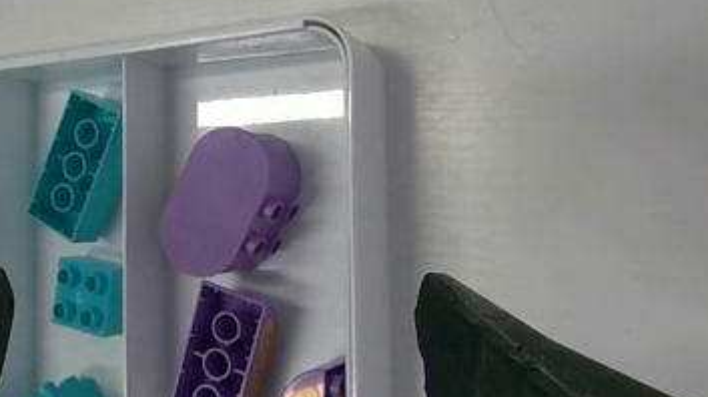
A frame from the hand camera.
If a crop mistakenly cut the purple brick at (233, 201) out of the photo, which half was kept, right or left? Right
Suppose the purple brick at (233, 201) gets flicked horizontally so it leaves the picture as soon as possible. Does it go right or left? Left
